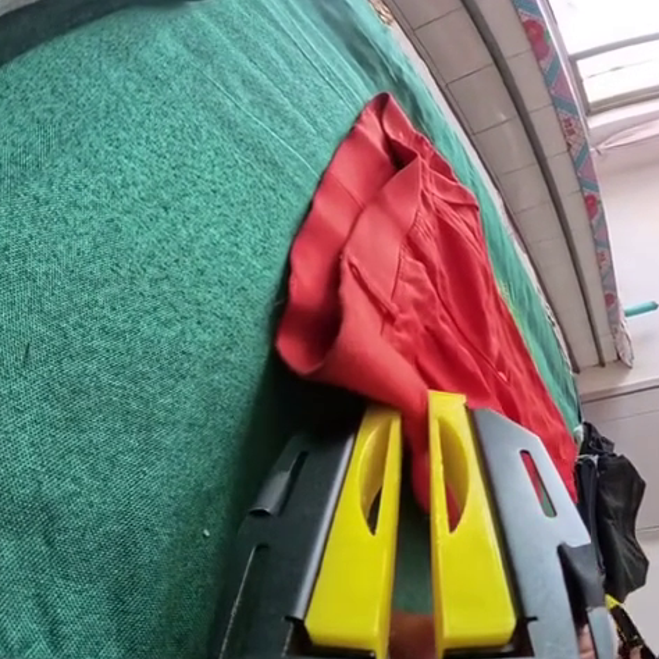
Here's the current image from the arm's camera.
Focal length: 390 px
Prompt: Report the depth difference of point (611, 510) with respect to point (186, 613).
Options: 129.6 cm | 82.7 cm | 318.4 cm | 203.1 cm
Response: 82.7 cm

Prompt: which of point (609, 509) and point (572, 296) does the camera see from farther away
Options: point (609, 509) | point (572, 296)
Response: point (572, 296)

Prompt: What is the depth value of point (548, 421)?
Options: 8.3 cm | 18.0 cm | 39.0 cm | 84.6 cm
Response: 84.6 cm

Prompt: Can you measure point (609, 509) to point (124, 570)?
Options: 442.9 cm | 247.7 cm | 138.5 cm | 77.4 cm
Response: 138.5 cm

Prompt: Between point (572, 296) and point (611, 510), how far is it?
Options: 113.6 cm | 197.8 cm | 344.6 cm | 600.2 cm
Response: 197.8 cm

